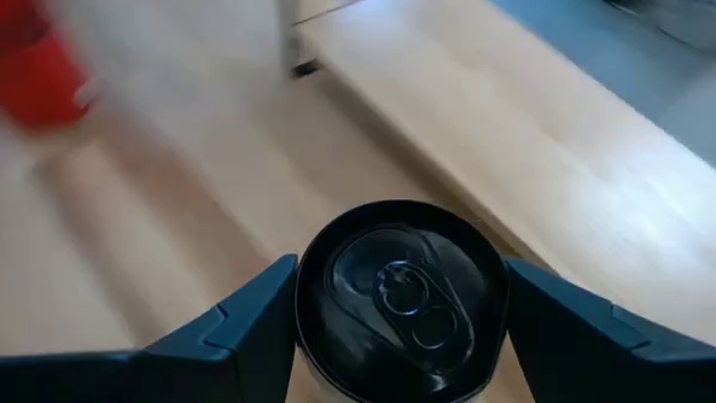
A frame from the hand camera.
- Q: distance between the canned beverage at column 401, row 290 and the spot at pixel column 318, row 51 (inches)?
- Roughly 10.0in.
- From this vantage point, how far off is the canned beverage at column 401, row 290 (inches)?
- Roughly 3.7in.
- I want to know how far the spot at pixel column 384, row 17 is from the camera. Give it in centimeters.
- Roughly 32.7cm.
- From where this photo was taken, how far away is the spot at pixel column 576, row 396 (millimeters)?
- Depth: 70mm.
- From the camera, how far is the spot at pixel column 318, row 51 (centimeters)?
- The spot at pixel column 318, row 51 sits about 30.4cm away.
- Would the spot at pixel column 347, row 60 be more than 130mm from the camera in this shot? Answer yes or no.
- yes
